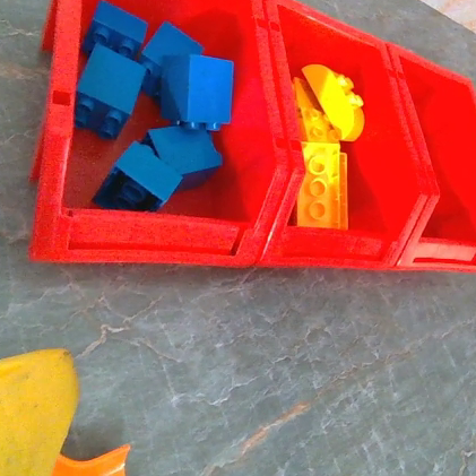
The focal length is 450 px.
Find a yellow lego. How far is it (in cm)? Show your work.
Pixel: (331, 88)
Edge pixels: (320, 65), (359, 135)
Size in the image = sqrt((359 - 320)**2 + (135 - 65)**2) = 80 px
Physical size ~ 6.1 cm
Depth = focal length * physical size / size in the image = 450 * 6.1 / 80 = 34.3 cm
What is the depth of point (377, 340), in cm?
34.0
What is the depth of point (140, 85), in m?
0.266
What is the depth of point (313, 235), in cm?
28.3
